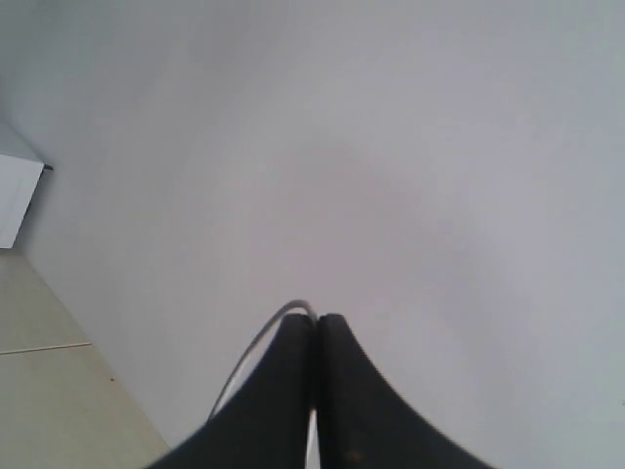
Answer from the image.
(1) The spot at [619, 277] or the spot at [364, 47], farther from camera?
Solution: The spot at [364, 47]
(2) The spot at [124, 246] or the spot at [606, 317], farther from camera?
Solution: The spot at [124, 246]
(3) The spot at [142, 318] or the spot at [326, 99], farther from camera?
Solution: The spot at [142, 318]
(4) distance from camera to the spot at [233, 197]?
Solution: About 0.869 meters
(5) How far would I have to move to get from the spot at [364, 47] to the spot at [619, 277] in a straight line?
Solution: About 0.461 meters
